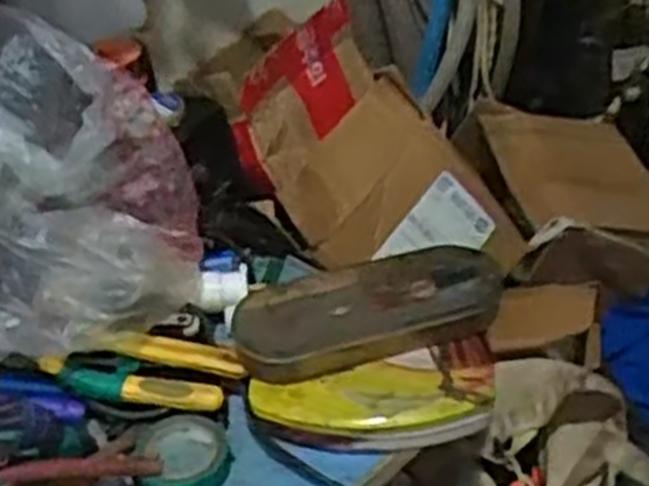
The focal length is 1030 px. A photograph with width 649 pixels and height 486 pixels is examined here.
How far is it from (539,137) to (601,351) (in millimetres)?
248

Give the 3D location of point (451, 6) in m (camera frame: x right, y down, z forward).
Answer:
(0.140, -0.261, 1.155)

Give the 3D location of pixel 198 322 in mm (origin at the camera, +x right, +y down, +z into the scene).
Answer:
(-93, 59, 755)

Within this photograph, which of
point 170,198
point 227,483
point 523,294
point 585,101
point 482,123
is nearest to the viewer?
point 227,483

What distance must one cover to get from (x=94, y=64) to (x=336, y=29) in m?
0.303

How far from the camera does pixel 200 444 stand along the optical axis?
0.688 metres

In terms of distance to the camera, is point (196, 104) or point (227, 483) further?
point (196, 104)

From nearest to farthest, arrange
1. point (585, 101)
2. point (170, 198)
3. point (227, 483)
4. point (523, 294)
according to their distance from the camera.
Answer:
point (227, 483) < point (170, 198) < point (523, 294) < point (585, 101)

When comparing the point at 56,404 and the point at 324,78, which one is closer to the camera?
the point at 56,404

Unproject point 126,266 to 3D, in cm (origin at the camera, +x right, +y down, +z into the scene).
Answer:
(-13.3, 1.6, 68.9)

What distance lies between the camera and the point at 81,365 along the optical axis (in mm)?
719

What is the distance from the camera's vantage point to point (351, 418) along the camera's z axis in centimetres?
67.2

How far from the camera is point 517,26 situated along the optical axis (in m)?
1.210

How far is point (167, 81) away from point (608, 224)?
18.86 inches

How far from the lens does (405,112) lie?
957mm

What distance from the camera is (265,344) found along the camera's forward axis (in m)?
0.681

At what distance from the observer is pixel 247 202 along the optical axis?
0.934m

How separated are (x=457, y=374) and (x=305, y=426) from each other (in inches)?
4.25

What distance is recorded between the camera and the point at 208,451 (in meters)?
0.683

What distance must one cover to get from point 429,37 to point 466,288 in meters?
0.524

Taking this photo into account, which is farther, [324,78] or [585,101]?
[585,101]

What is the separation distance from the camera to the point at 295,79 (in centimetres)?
92.6

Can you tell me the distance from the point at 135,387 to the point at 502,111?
0.641 metres
